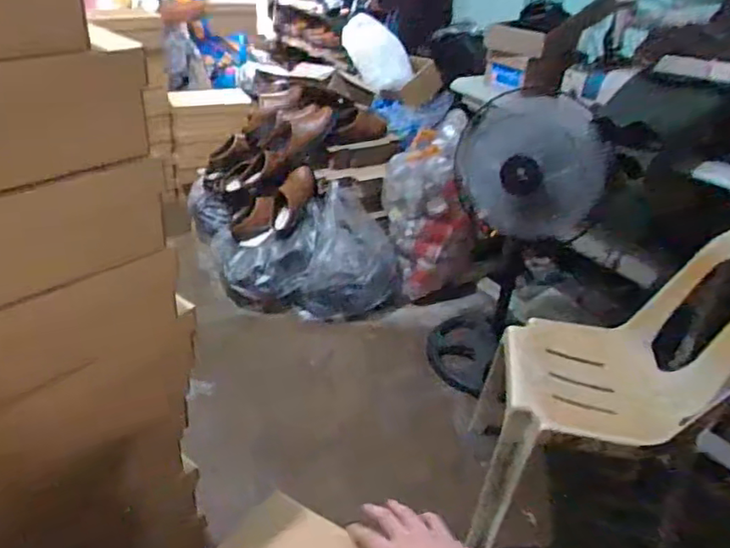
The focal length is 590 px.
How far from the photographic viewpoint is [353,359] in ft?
5.700

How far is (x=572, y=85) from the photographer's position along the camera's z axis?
1601mm

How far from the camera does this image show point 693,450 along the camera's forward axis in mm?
1374

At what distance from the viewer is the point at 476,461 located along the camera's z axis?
1.565 meters

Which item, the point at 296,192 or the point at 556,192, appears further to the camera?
the point at 296,192

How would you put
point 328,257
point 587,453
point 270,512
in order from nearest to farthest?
point 270,512
point 587,453
point 328,257

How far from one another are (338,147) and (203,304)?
1.038 meters

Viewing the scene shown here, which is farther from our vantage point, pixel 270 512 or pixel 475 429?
pixel 475 429

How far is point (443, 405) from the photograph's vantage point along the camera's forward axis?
5.425 feet

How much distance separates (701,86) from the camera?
112.9 cm

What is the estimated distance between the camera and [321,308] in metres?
2.002

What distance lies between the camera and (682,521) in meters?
1.186

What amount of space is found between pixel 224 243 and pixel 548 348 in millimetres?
1281

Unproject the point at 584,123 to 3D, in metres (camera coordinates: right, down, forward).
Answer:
(0.539, -0.370, 1.460)

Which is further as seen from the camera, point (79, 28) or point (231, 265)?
point (231, 265)

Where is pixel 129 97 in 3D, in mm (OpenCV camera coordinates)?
(-255, -191, 631)

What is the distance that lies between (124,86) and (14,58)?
0.103 metres

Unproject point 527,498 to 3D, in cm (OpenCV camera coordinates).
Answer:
(34.1, 47.0, 124.4)

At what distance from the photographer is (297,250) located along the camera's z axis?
1932mm

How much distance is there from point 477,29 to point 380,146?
726mm

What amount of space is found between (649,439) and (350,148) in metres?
1.271

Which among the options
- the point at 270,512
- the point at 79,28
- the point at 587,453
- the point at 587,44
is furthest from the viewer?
the point at 587,44

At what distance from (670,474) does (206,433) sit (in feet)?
3.559
